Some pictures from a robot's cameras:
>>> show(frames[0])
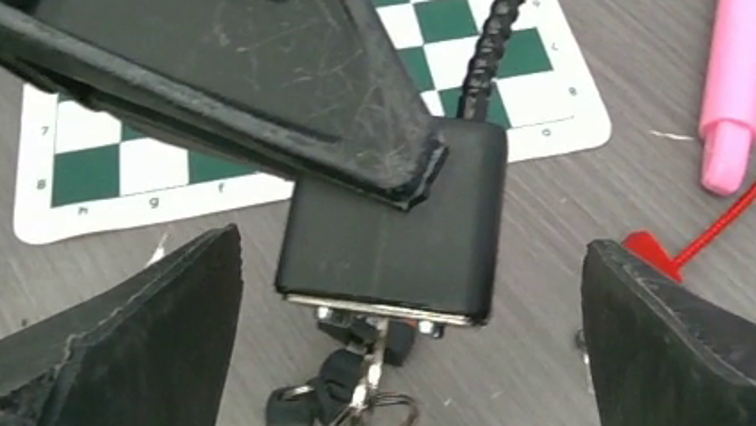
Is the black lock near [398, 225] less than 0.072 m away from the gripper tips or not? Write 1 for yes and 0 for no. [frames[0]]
1
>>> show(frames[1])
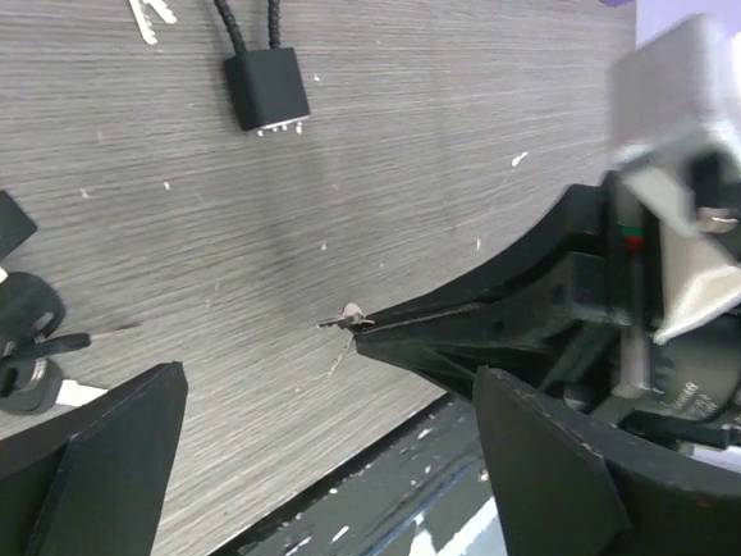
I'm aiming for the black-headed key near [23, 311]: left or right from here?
Left, judging by the image.
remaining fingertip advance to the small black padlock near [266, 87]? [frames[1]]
Looks like 0.147 m.
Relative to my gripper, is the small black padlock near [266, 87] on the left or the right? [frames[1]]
Looks like left.
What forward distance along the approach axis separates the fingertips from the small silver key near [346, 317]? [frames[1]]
0.080 m from the fingertips.
